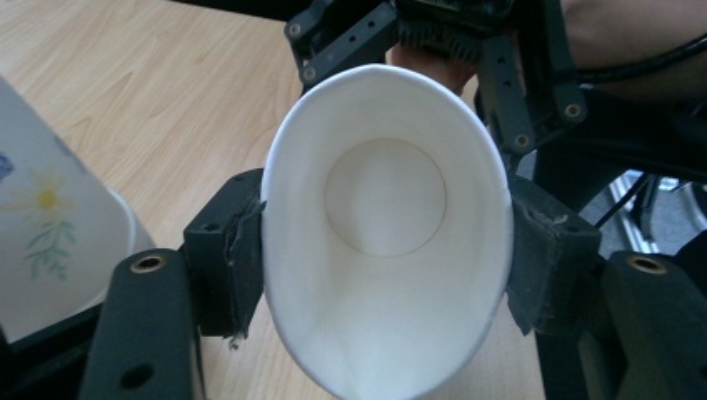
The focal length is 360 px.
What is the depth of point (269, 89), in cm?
37.2
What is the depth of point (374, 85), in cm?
9.5
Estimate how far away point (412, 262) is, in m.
0.13
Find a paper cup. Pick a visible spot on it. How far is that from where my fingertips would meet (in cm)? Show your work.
Where the fingertips would meet: at (386, 220), depth ≈ 11.2 cm
Paper cup: at (384, 225), depth ≈ 13.8 cm
Forward = object depth − fingertip depth = 13.8 − 11.2 = 2.6 cm
Right of the fingertips ≈ 0.2 cm
Down from the fingertips ≈ 0.3 cm
Straight-line distance = √(forward² + right² + down²) = √(2.6² + 0.2² + 0.3²) = 2.6 cm
